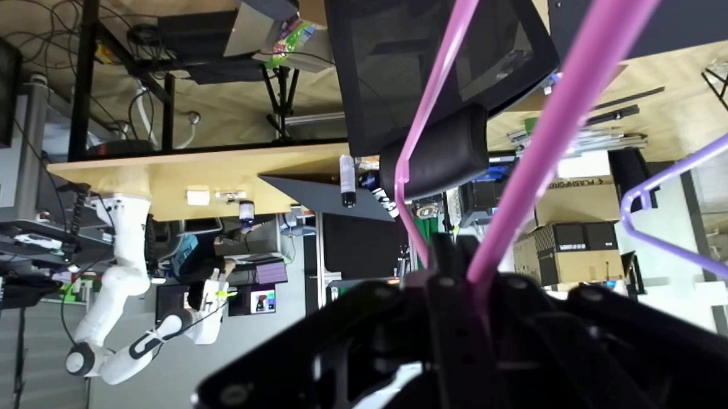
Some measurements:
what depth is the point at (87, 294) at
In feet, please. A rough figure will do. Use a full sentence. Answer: The point at (87, 294) has a depth from the camera of 14 ft.
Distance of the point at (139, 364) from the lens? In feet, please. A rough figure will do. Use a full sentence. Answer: The point at (139, 364) is at a depth of 6 ft.
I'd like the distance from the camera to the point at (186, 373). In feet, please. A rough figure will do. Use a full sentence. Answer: Relative to the camera, the point at (186, 373) sits at a depth of 14 ft.
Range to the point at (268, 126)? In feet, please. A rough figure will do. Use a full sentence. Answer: Relative to the camera, the point at (268, 126) sits at a depth of 10 ft.
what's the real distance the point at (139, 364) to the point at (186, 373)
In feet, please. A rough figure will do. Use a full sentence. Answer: From the point at (139, 364) to the point at (186, 373) it is 9 ft.
